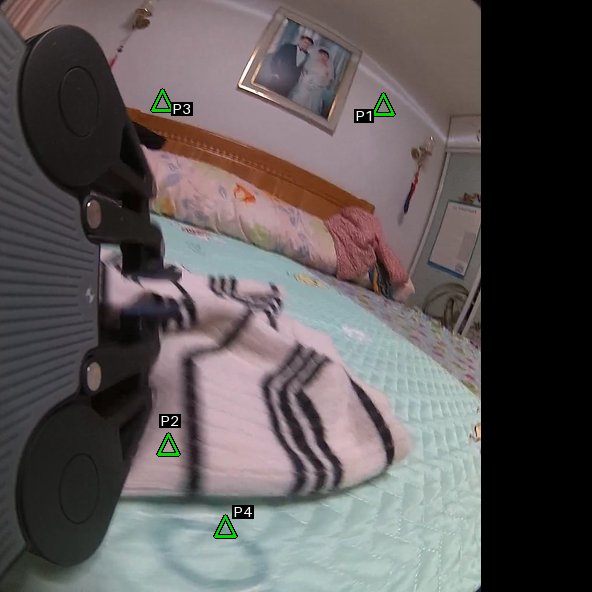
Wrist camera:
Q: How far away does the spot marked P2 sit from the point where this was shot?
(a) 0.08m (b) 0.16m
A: (a) 0.08m
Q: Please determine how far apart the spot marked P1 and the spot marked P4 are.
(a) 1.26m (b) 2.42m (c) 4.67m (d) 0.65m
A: (b) 2.42m
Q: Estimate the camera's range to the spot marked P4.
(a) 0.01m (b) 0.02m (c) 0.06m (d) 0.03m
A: (c) 0.06m
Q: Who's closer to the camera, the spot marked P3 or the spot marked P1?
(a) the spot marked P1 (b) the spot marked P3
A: (b) the spot marked P3
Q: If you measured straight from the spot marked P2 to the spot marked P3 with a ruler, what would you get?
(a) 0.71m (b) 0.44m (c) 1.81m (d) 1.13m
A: (c) 1.81m
